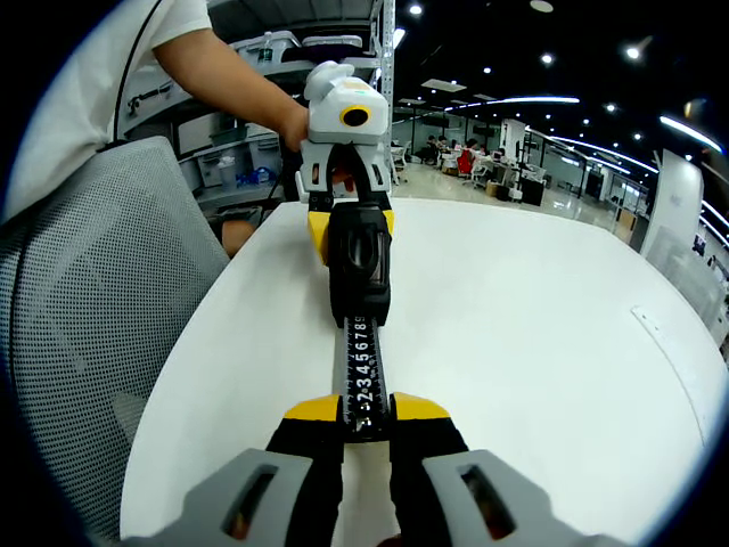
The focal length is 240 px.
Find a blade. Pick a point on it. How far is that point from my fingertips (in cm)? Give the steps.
Where the fingertips would meet: pixel (375, 392), depth ≈ 12.5 cm
Blade: pixel (366, 398), depth ≈ 10.9 cm
Ahead = object depth - fingertip depth = 10.9 - 12.5 = -1.6 cm
Right of the fingertips ≈ -0.5 cm
Down from the fingertips ≈ -0.4 cm
Total distance = sqrt(ahead^2 + right^2 + down^2) = sqrt((-1.6)^2 + (-0.5)^2 + (-0.4)^2) = 1.7 cm
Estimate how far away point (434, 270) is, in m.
0.268
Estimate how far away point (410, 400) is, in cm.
9.5
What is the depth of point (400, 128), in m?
5.077
